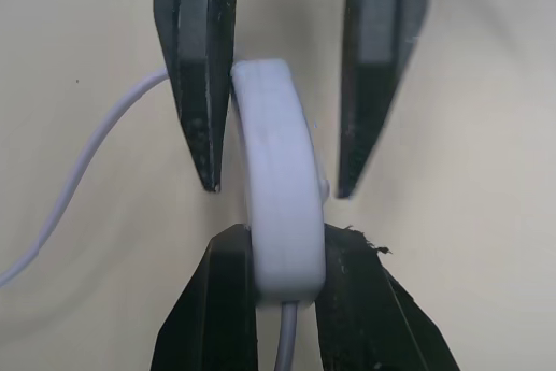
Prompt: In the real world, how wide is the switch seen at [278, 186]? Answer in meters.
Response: About 0.013 meters

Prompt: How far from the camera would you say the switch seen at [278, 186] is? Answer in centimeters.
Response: About 7.7 centimeters

